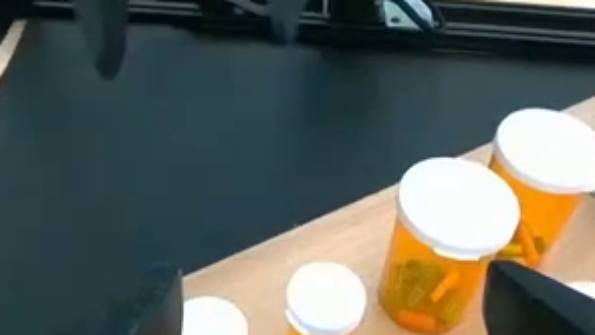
<question>Find the depth of the spot at x=49, y=122. Use centimetres. Answer in JSON.</question>
<answer>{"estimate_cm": 57.2}</answer>
<question>I'd like the distance from the camera to the spot at x=412, y=87. Use centimetres. Answer in JSON.</question>
<answer>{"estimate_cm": 64.7}</answer>
<question>Depth of the spot at x=206, y=120 from the viewer, in centimetres? Answer in JSON.</question>
<answer>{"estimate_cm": 58.9}</answer>
<question>Check if the spot at x=398, y=265 is closer to camera than the spot at x=77, y=277. Answer in JSON.</question>
<answer>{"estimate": true}</answer>
<question>Of the two, the spot at x=388, y=182 and the spot at x=17, y=43, which one is farther back? Answer in JSON.</question>
<answer>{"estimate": "spot at x=17, y=43"}</answer>
